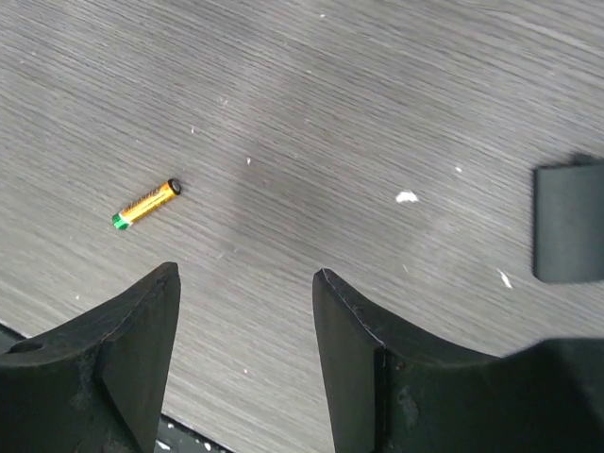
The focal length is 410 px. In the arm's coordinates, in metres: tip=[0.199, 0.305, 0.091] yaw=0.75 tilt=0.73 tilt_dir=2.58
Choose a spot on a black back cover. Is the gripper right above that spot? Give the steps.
Black back cover: pixel (582, 220)
Going straight down, the gripper lands at: (279, 234)
Gap right in the picture ~ 0.143 m
Gap up in the picture ~ 0.014 m
Picture right, in the arm's axes = (cos(yaw), sin(yaw)) = (cos(0.75), sin(0.75)) = (0.732, 0.682)
Picture up, in the arm's axes = (-sin(yaw), cos(yaw)) = (-0.682, 0.732)
Move = gap right * picture right + gap up * picture up = 0.143 * (0.732, 0.682) + 0.014 * (-0.682, 0.732) = (0.095, 0.108) m
Goal = tip + move = (0.199, 0.305) + (0.095, 0.108) = (0.294, 0.413) m
Length of the move = sqrt(0.095**2 + 0.108**2) = 0.144 m
Lined up (within 0.02 m)? 0.144 >= 0.02, so no
